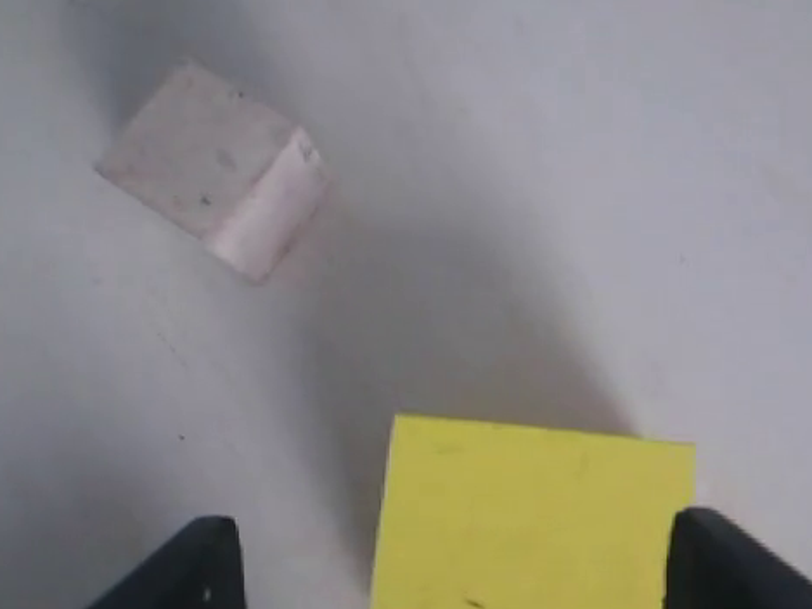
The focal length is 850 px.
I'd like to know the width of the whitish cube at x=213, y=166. 5.3 centimeters
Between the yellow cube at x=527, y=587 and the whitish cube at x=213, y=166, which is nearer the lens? The yellow cube
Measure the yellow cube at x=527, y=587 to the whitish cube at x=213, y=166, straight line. 13.3 centimeters
